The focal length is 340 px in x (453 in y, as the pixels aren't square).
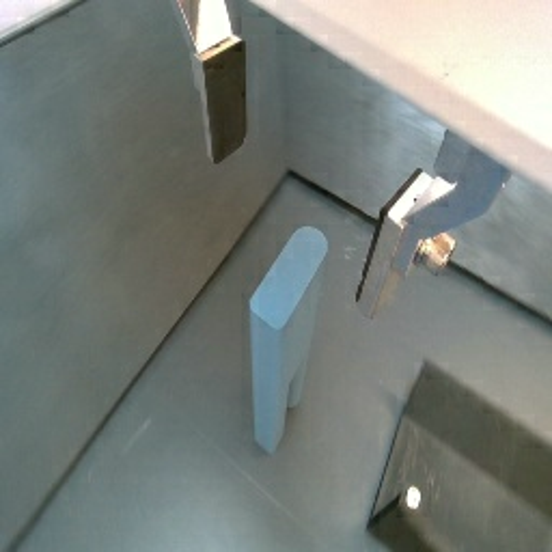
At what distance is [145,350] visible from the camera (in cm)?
30.2

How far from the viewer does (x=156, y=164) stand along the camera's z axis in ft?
1.026

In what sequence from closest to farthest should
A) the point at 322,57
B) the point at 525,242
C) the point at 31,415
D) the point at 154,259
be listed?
the point at 31,415, the point at 154,259, the point at 525,242, the point at 322,57

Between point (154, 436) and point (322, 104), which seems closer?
point (154, 436)

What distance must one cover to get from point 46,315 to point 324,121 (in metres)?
0.322

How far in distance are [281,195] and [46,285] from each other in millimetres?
257

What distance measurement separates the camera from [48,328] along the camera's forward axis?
0.254 metres

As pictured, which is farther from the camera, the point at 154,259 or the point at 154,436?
the point at 154,259

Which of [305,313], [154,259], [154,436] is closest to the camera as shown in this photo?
[305,313]

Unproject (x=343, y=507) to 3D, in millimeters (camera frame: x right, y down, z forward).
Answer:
(57, 133, 258)

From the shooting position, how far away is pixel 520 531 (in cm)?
24.7

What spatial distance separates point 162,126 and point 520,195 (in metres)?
0.355

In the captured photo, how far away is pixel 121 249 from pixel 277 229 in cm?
16.9

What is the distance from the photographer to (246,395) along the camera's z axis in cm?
29.8

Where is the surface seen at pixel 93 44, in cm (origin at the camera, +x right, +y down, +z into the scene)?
(-14.8, -14.8, 28.1)

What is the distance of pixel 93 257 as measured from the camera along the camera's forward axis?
0.276 m

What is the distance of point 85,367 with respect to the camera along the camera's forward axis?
27.0 centimetres

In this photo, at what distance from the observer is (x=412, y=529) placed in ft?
0.651

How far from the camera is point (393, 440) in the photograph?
281 mm

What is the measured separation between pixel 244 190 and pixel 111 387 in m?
0.202

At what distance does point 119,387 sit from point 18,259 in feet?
0.348

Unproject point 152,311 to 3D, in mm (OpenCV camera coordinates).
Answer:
(-107, 23, 306)
